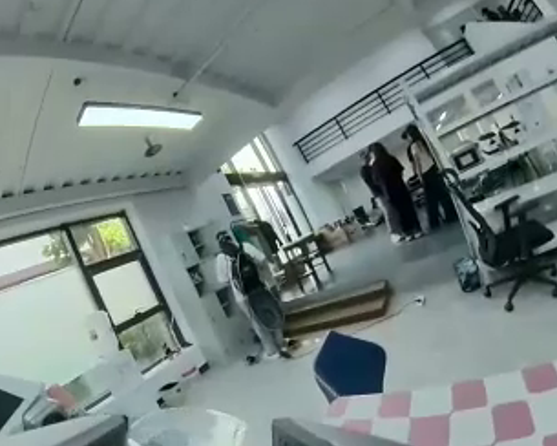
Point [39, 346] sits 2043 mm from the camera.
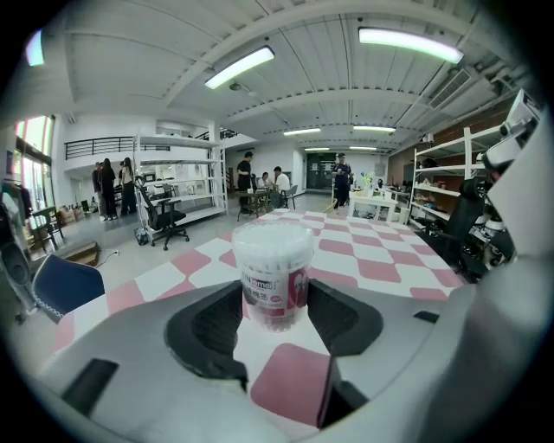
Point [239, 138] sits 5375 mm from the camera.
